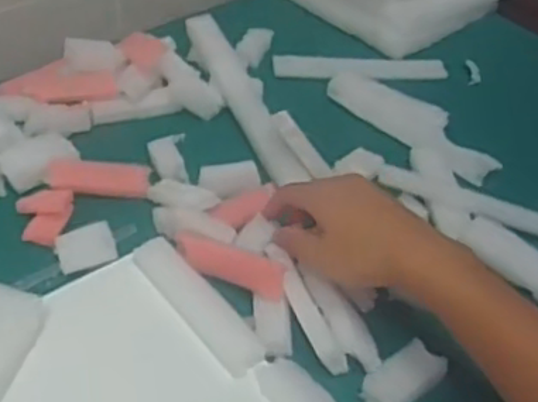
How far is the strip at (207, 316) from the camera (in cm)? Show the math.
Endpoints: (146, 242), (255, 366)
Actual size ≈ 11.8 cm
Apparent size = sqrt((255 - 146)^2 + (366 - 242)^2) = 165 px
Focal length ≈ 820 px
Distance from the camera = focal length * actual size / apparent size = 820 * 11.8 / 165 = 58.6 cm
